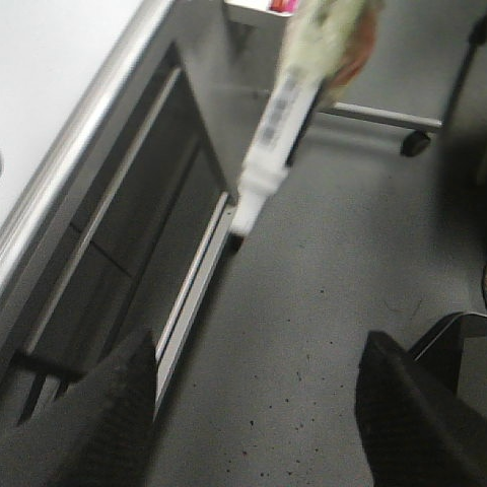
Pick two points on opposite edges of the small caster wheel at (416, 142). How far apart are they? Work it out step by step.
Real span ≈ 7.2 cm
Edges: (404, 155), (425, 133)
Span in the image = √((425 − 404)² + (155 − 133)²) = 30 px
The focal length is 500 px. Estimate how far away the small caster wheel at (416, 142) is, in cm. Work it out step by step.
Depth = focal length × real span ÷ span in the image = 500 × 7.2 ÷ 30 = 120.0 cm
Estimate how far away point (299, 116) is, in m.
0.151
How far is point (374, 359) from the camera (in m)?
0.100
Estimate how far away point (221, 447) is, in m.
0.976
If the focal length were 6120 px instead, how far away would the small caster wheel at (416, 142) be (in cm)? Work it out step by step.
Depth = focal length × real span ÷ span in the image = 6120 × 7.2 ÷ 30 = 1468.8 cm
